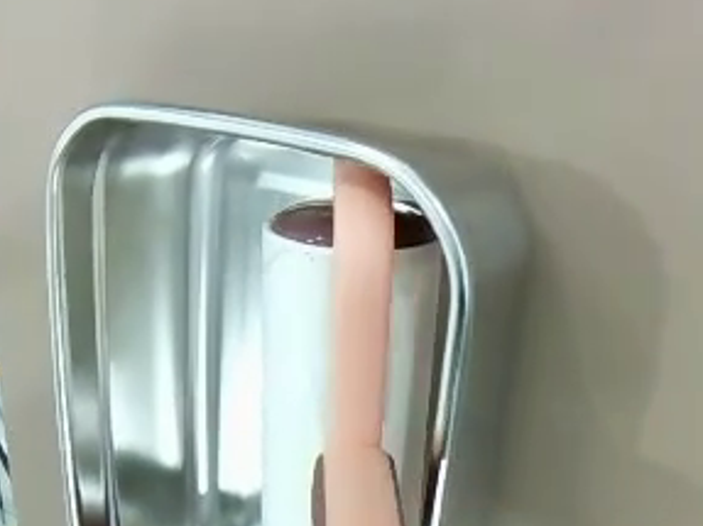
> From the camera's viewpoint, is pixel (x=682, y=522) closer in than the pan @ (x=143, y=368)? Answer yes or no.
yes
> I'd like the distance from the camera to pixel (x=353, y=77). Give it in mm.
roughly 243mm
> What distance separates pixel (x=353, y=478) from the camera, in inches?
roughly 6.2in
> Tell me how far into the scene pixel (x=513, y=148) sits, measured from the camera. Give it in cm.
roughly 22.1cm
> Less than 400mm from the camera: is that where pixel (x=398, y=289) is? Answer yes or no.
yes
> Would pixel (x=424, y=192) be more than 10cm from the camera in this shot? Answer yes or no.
yes
